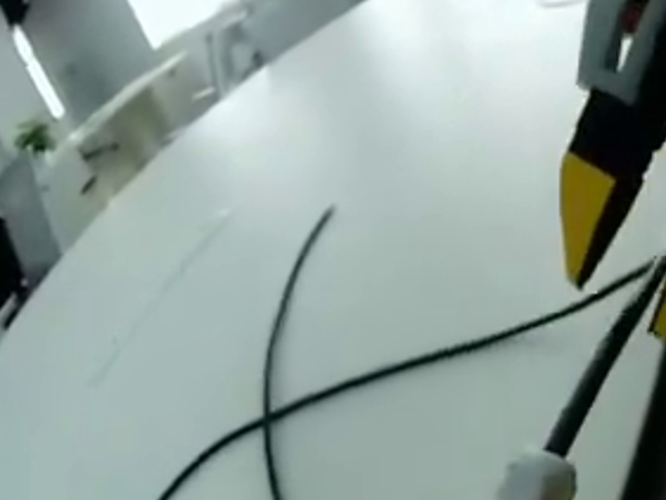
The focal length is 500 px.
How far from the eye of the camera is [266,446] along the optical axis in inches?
13.96

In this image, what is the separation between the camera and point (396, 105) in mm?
719

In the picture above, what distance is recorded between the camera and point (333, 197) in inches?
23.10

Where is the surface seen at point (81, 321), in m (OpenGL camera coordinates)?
(-0.413, -0.096, -0.730)

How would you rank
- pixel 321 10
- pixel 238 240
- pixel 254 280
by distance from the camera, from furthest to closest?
pixel 321 10 > pixel 238 240 > pixel 254 280

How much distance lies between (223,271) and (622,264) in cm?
43.1

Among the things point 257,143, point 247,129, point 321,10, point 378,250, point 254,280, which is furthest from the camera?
point 321,10

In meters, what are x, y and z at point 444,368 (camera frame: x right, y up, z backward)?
(0.074, -0.081, -0.331)

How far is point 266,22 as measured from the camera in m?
1.51

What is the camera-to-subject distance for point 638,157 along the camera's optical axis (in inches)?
5.02

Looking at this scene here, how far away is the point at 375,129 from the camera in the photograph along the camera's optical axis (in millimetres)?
687

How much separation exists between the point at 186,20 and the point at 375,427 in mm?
3865

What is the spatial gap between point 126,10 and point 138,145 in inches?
50.64

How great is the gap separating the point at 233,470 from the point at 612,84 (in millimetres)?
356

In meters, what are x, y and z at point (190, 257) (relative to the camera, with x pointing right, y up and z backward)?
(-0.195, -0.006, -0.666)

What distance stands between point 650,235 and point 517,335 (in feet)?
0.43

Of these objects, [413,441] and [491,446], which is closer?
[491,446]

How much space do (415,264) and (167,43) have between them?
3.89 metres

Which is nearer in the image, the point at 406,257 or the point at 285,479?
the point at 285,479

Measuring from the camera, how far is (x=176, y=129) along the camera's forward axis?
10.269 ft

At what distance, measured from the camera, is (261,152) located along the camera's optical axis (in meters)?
0.83

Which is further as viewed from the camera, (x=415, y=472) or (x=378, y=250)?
(x=378, y=250)

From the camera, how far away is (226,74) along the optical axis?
2.04 metres
